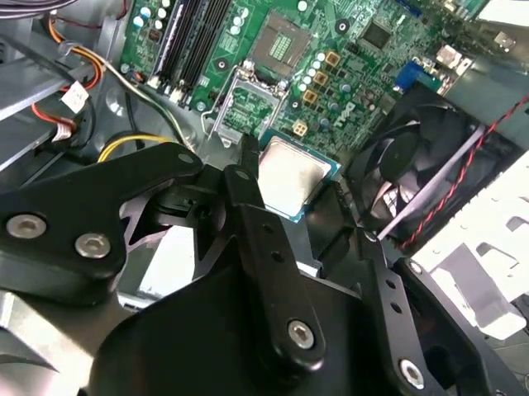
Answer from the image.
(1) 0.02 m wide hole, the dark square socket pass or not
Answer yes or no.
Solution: No.
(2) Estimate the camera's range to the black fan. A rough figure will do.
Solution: 0.21 m.
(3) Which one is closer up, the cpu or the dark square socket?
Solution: The cpu.
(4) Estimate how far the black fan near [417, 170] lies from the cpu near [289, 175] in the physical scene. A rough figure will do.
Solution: 0.11 m.
